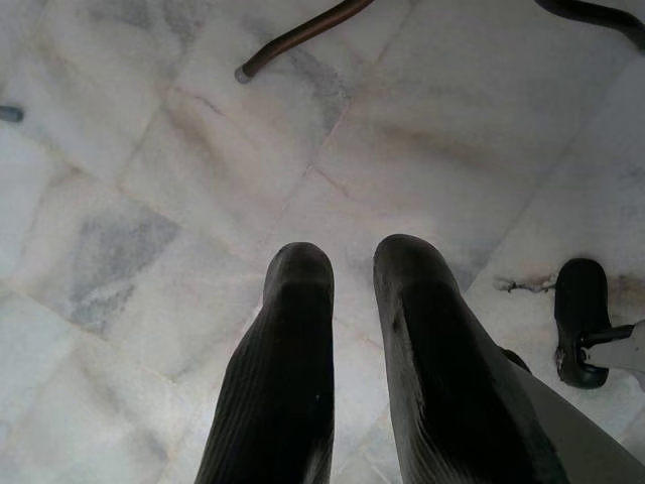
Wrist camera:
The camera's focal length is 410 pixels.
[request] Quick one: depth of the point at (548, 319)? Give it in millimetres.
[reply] 639 millimetres
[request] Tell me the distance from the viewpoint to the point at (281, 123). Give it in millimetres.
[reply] 681 millimetres
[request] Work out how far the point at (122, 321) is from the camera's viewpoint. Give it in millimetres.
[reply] 720 millimetres
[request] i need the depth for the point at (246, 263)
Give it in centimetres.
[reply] 69.1 centimetres
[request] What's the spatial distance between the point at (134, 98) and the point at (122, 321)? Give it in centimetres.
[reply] 38.7 centimetres
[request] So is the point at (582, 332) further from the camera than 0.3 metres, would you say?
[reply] yes
